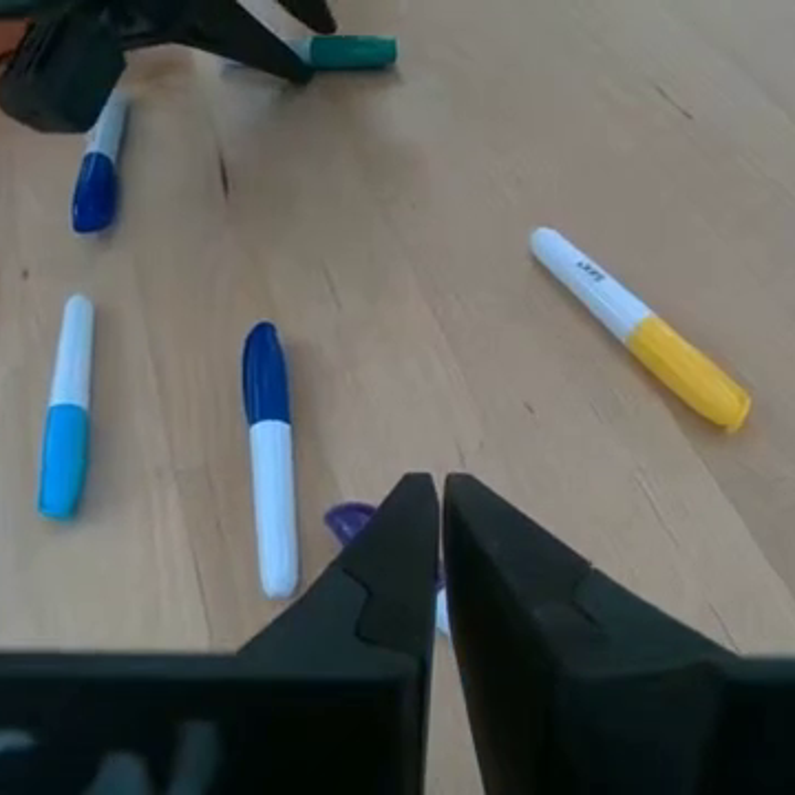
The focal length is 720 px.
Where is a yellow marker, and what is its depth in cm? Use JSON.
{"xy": [665, 352], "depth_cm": 19.9}
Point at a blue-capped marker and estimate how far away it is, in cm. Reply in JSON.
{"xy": [65, 420], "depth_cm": 23.0}
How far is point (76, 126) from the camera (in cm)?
24.1
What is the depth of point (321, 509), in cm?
20.8
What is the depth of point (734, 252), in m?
0.223
